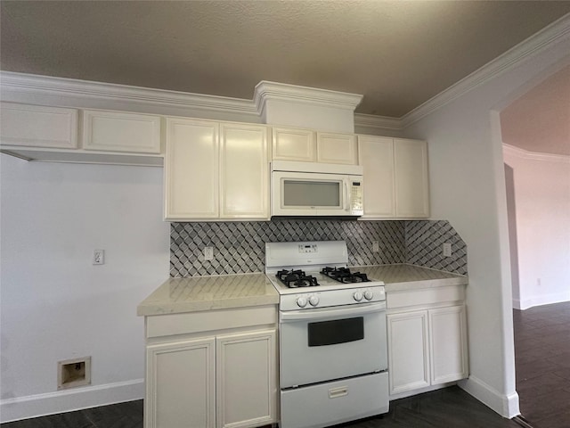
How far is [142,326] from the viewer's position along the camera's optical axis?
214 cm

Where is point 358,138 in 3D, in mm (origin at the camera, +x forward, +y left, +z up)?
(2326, -661, 677)

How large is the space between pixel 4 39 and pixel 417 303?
3309mm

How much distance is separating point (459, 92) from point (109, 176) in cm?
298

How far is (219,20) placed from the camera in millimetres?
1446

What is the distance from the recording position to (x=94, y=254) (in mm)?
2074

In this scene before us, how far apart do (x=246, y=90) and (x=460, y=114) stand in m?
1.84

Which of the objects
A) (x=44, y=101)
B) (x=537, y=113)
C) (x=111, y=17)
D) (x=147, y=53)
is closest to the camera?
(x=111, y=17)

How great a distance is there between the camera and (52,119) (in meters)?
1.71

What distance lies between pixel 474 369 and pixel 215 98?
3126 mm

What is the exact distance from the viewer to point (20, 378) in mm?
1916

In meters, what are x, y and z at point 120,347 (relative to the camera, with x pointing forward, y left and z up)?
(2.10, 1.33, -1.08)

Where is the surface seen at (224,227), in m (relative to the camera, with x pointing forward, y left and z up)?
(2.29, 0.53, -0.12)

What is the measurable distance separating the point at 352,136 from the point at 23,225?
8.86ft

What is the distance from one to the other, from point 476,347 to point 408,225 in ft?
4.02

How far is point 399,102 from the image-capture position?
8.14 ft

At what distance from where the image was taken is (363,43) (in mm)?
1641

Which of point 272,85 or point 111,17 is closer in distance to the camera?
point 111,17

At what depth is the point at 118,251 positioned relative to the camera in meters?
2.12

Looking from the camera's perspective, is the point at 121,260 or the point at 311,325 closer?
the point at 311,325

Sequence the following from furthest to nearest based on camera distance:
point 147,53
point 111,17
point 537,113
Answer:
point 537,113 > point 147,53 > point 111,17

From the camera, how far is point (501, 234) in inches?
74.5

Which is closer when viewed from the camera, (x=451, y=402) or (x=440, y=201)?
(x=451, y=402)
